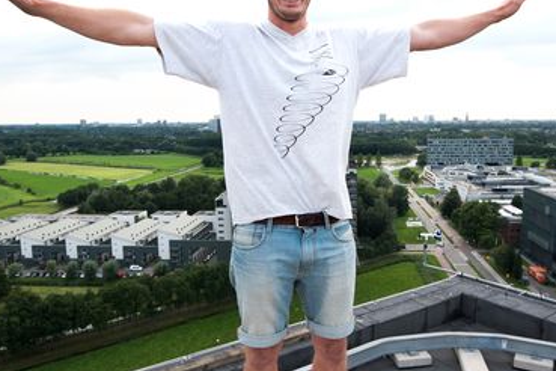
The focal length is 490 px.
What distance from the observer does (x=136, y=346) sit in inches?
983

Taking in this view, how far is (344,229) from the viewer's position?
2.44 metres

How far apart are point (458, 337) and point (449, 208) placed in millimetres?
47536

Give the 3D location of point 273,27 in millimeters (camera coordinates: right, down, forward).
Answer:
(-15, -769, 2425)

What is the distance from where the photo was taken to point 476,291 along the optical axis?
26.2 feet

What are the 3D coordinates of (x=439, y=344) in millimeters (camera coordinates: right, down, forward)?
(2085, 2045, 6174)

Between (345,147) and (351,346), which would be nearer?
(345,147)

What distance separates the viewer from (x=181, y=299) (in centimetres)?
2790

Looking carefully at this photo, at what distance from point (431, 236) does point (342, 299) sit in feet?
139

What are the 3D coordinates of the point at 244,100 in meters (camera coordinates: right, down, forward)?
(-0.15, -0.40, 2.35)

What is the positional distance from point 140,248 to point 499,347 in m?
37.3

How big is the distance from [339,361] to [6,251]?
150 feet

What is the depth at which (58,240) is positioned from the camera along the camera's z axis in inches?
1709

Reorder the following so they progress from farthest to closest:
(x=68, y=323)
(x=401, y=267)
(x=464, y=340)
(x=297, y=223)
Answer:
(x=401, y=267)
(x=68, y=323)
(x=464, y=340)
(x=297, y=223)

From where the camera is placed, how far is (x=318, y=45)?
8.02 ft

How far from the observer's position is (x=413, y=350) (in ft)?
20.6

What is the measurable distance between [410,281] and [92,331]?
63.7ft

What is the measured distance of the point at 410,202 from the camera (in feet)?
203

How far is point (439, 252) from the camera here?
128 feet

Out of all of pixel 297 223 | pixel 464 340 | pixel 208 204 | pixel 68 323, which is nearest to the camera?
pixel 297 223

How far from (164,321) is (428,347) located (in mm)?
23297

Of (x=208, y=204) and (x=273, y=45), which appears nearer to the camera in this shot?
(x=273, y=45)
